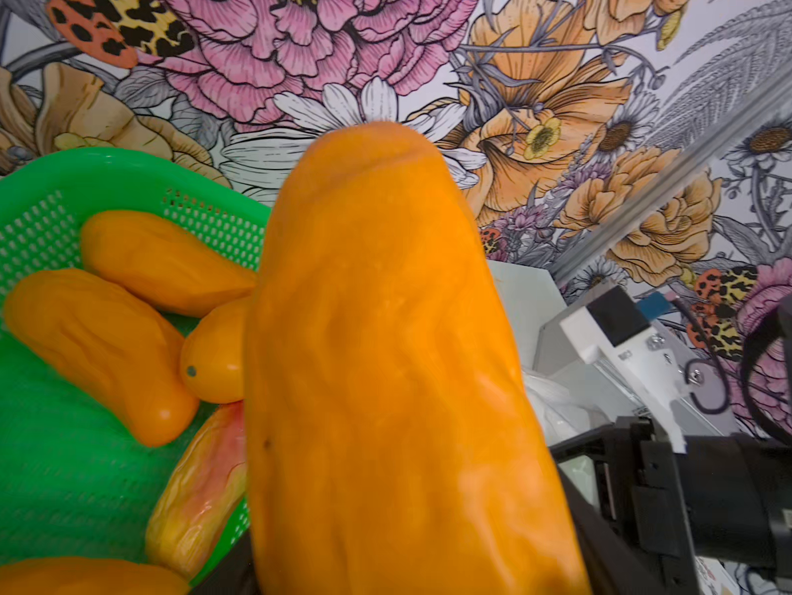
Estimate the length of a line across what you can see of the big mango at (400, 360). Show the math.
Physical size ~ 6.1 cm
Opposite edges: (244, 366), (519, 357)
Size in pixels = sqrt((519 - 244)**2 + (366 - 357)**2) = 275 px
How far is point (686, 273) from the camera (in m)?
0.652
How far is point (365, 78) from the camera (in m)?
0.358
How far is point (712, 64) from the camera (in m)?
0.490
